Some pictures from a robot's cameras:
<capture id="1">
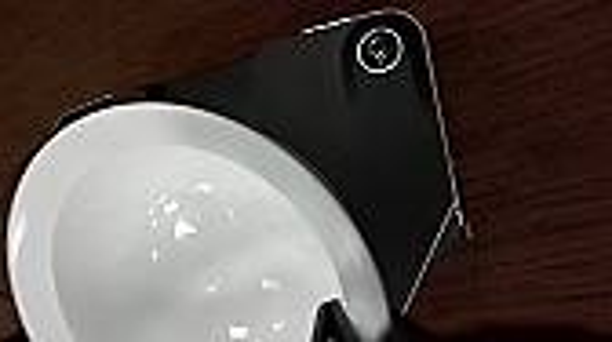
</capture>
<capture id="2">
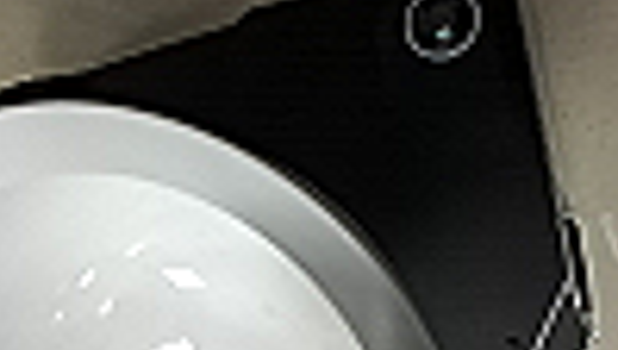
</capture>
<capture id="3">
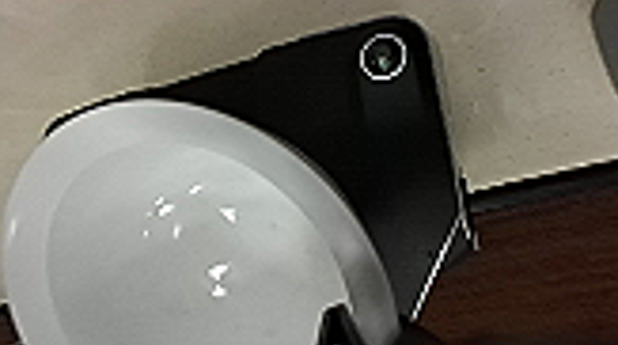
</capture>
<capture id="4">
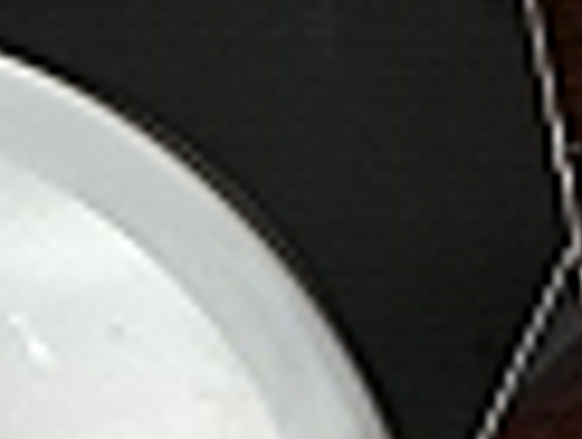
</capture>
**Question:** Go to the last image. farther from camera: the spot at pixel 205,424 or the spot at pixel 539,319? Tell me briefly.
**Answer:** I think the spot at pixel 539,319.

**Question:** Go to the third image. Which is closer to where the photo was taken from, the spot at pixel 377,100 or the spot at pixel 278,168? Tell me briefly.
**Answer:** That's the spot at pixel 278,168.

